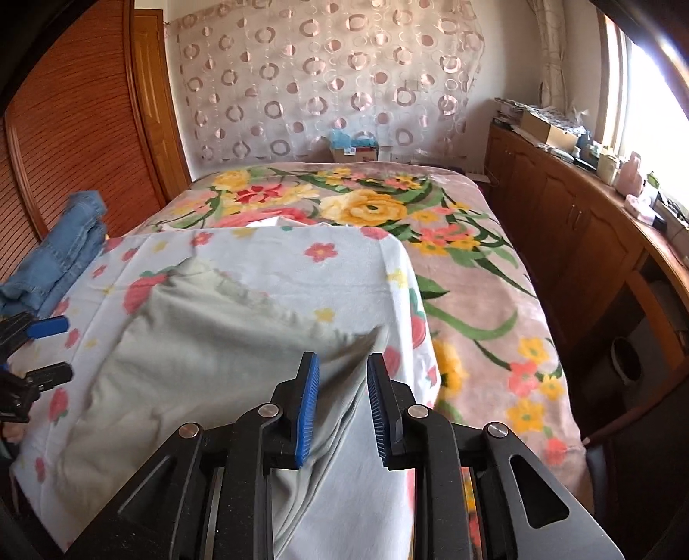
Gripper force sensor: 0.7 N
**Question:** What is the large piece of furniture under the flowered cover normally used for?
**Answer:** Sleeping or resting on

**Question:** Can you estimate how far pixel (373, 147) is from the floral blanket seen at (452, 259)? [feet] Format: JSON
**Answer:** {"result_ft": 4.5}

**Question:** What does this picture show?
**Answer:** Black gripper jaws reach toward a pale grey-beige cloth lying on a strawberry-patterned sheet, with a flowered bedspread, brown cabinets and a bright window beyond.

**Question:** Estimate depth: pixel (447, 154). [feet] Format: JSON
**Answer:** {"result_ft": 5.8}

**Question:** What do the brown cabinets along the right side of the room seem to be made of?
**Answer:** Wood

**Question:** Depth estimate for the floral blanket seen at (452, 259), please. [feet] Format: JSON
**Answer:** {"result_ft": 2.2}

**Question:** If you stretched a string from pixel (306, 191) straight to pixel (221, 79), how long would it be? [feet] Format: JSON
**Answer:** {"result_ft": 4.9}

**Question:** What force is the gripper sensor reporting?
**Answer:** The gripper force sensor reports 0.7 N.

